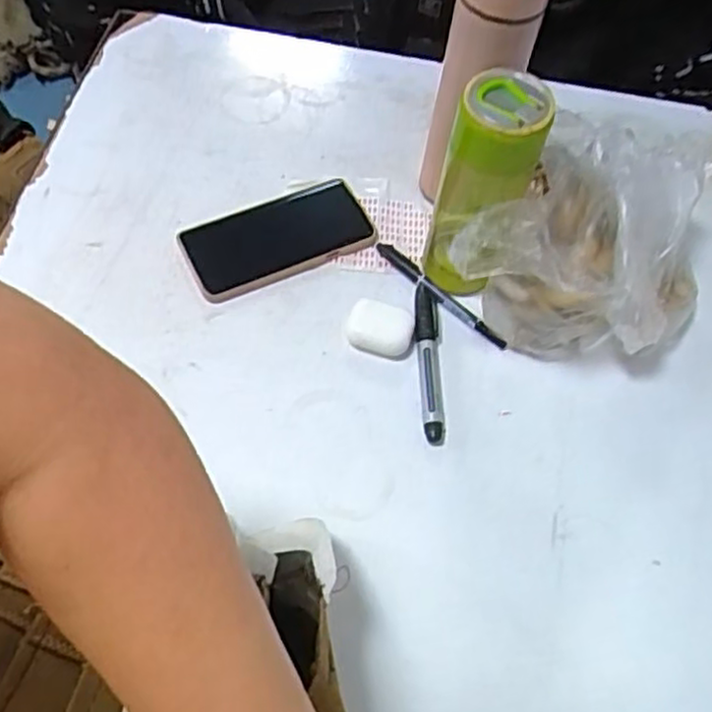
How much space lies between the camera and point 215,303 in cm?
61.2

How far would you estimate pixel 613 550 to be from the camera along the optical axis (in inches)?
20.87

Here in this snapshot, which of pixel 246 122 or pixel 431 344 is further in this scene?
pixel 246 122

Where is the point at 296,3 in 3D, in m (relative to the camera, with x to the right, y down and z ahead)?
(-0.115, -0.682, 1.399)

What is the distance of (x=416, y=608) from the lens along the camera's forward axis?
19.62 inches

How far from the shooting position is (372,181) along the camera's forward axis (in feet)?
2.30

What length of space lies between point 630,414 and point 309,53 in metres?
0.51

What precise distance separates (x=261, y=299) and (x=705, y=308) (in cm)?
39.4

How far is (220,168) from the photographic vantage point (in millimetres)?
699

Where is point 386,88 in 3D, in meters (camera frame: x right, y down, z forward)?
(0.033, -0.288, 0.777)

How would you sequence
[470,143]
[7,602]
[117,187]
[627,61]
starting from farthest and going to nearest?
[627,61], [117,187], [470,143], [7,602]

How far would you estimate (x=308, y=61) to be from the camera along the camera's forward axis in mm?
779

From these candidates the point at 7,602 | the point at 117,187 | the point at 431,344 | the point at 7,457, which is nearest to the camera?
the point at 7,457

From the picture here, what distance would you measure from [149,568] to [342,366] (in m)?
0.35

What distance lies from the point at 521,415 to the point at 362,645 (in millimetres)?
220

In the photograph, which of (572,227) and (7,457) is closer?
(7,457)

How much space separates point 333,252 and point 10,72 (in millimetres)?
1692

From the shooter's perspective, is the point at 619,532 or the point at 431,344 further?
the point at 431,344

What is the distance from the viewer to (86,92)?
747 mm

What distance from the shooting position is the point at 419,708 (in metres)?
0.47

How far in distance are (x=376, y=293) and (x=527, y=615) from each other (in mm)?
282

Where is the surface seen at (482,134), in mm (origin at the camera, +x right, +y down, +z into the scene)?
(85, -150, 488)

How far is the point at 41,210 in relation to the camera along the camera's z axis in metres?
0.66
